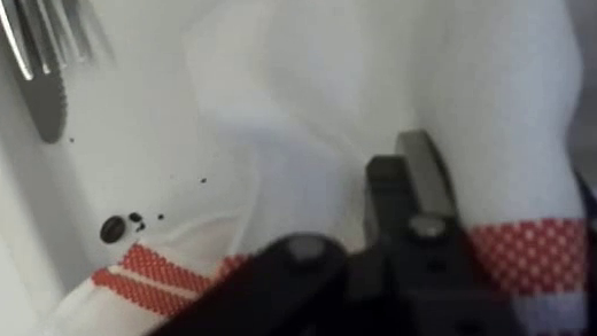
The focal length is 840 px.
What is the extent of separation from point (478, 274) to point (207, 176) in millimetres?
198

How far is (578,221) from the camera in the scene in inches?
5.10

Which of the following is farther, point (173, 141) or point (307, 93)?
point (173, 141)

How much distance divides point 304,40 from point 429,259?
8.0 cm

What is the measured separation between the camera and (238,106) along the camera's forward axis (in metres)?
0.192

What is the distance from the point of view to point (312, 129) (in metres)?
0.190

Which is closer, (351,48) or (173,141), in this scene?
(351,48)

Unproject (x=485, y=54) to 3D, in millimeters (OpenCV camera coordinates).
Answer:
(32, -19, 142)

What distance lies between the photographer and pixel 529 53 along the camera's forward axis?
0.140 meters

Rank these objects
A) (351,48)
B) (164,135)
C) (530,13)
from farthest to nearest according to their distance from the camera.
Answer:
(164,135), (351,48), (530,13)

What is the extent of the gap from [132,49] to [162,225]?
6.7cm

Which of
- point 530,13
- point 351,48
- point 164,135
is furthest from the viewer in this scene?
point 164,135

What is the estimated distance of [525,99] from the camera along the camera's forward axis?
137mm

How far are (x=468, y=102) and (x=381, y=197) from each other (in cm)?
2.3

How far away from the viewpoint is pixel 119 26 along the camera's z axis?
0.956 feet

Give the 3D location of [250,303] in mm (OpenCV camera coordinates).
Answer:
(-6, 17, 110)

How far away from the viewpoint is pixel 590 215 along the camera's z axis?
13.9 cm

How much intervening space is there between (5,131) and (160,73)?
0.057 meters

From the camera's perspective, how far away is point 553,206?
129mm

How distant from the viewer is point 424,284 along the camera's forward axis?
115mm

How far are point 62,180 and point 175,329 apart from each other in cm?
21.8

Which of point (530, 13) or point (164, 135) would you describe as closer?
point (530, 13)

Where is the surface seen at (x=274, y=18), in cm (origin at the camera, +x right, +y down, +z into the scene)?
(-0.5, -3.4, 19.0)
